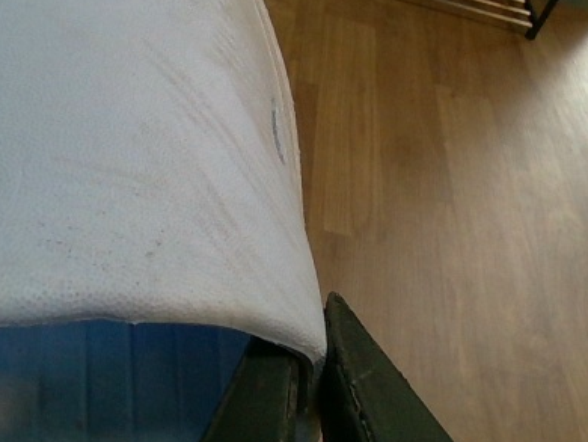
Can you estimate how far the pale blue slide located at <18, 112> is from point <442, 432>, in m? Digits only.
0.062

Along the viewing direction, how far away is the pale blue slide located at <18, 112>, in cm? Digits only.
6.9

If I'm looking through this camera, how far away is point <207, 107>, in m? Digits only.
0.083

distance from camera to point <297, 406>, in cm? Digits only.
7.9

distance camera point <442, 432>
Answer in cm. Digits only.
7.2

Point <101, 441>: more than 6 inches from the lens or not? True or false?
false

